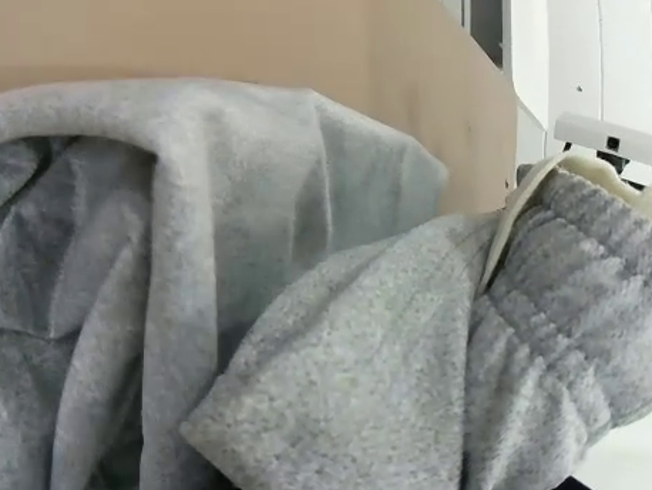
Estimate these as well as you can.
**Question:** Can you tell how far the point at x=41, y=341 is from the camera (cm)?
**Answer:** 12.1 cm

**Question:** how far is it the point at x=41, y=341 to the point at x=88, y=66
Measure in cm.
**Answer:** 7.6 cm

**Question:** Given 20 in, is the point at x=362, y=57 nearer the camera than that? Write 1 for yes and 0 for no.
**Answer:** 1

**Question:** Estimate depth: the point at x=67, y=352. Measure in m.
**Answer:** 0.127 m

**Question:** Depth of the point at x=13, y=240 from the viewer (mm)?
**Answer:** 111 mm

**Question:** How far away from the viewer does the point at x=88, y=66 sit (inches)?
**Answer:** 5.0 in

